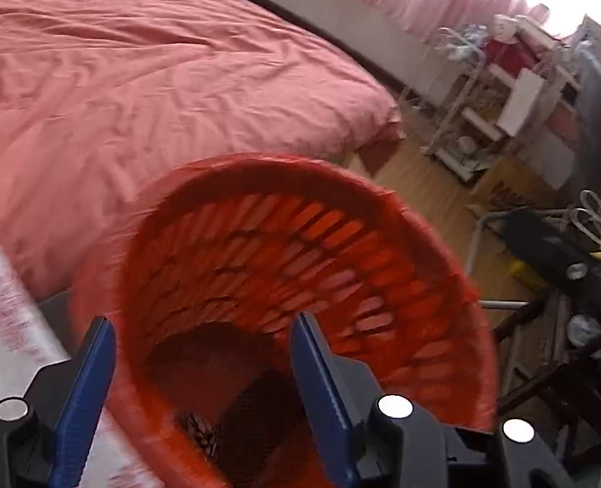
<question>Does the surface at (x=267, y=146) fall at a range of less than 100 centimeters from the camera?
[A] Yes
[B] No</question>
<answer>A</answer>
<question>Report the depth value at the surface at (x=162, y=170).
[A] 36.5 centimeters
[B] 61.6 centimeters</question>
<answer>B</answer>
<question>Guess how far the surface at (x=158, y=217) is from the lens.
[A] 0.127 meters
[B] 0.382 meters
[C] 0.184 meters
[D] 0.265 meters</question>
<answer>D</answer>
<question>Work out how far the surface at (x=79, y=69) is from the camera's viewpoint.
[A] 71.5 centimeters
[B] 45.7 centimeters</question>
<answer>A</answer>
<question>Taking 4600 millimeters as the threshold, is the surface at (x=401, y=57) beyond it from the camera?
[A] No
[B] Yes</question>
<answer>A</answer>
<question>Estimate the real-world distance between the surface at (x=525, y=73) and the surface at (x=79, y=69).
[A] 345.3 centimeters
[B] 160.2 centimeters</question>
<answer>B</answer>
